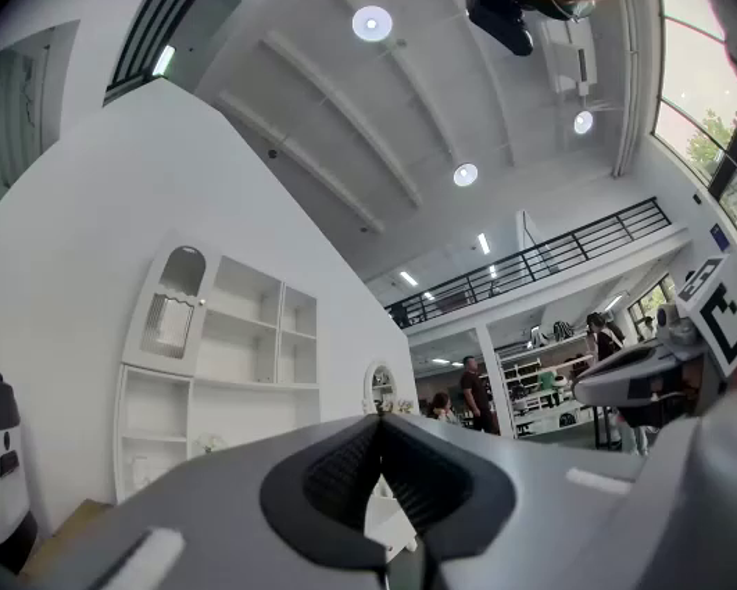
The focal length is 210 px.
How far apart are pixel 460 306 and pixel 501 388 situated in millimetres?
2135

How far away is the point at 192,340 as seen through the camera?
0.716 meters

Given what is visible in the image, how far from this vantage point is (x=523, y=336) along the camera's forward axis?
5199 millimetres

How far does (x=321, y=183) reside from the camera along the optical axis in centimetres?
522.4

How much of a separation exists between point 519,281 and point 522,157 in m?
3.628

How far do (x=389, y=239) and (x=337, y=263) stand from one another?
4.403 meters

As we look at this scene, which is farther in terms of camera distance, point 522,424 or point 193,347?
point 522,424

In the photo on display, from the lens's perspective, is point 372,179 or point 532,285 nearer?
point 532,285

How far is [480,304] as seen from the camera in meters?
4.326

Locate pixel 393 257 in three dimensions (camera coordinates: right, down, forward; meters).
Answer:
(0.778, -1.190, 6.503)

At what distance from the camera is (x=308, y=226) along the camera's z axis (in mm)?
2142

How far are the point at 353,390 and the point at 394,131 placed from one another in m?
5.555

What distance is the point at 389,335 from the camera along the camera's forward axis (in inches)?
106.84

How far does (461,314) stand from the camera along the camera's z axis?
451.1cm

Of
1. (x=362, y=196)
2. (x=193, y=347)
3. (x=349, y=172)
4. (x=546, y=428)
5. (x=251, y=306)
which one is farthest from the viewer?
(x=362, y=196)

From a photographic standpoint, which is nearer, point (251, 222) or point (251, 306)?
point (251, 306)

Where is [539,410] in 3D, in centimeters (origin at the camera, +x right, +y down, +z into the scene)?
(351.3, 232.7, 313.7)

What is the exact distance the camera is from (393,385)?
224.0 cm

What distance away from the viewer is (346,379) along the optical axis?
1.728 m

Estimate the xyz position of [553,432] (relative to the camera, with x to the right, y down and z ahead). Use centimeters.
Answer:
(358.8, 262.3, 268.8)

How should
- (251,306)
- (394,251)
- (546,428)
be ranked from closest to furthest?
1. (251,306)
2. (546,428)
3. (394,251)

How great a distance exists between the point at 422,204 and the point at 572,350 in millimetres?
5416

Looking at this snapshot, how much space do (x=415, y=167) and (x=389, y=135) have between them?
1.081 metres
